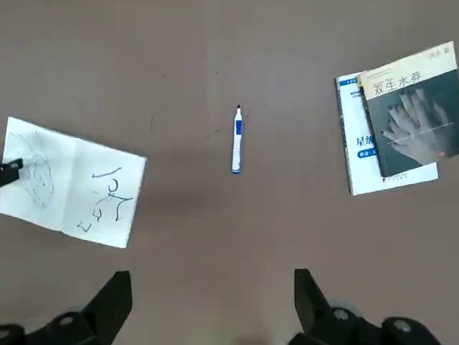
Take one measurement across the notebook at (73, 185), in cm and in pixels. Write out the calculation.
Physical size ≈ 25.4 cm
Edges: (19, 169), (136, 205)
Size in pixels = √((136 − 19)² + (205 − 169)²) = 122 px
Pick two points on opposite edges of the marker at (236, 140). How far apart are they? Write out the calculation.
Physical size ≈ 13.6 cm
Edges: (236, 173), (238, 105)
Size in pixels = √((238 − 236)² + (173 − 105)²) = 68 px
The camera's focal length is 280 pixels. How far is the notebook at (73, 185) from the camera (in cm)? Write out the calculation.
Distance = focal length × physical size / size in pixels = 280 × 25.4 / 122 = 58.3 cm
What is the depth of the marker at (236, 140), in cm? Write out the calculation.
Distance = focal length × physical size / size in pixels = 280 × 13.6 / 68 = 56.0 cm
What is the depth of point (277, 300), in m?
0.637
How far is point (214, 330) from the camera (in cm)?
65.9
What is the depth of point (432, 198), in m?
0.579
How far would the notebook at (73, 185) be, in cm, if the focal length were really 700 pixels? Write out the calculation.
Distance = focal length × physical size / size in pixels = 700 × 25.4 / 122 = 145.7 cm
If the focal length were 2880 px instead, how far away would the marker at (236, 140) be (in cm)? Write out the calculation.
Distance = focal length × physical size / size in pixels = 2880 × 13.6 / 68 = 576.0 cm
